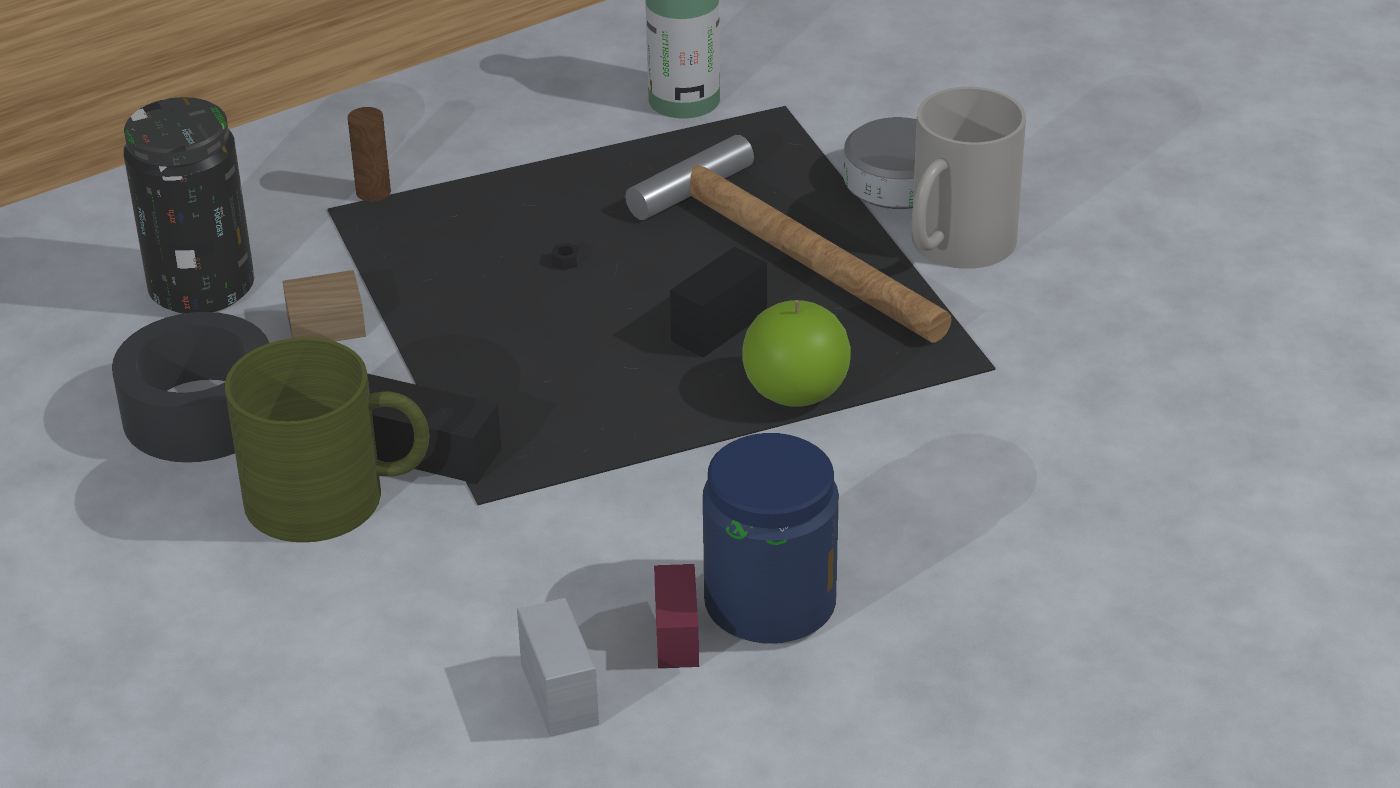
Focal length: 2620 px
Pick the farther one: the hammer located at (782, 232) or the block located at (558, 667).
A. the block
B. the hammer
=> B
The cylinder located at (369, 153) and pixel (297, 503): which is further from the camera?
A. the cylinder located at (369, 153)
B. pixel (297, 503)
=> A
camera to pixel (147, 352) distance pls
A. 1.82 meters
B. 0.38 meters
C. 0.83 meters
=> A
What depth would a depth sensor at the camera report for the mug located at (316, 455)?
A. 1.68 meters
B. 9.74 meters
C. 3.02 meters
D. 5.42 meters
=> A
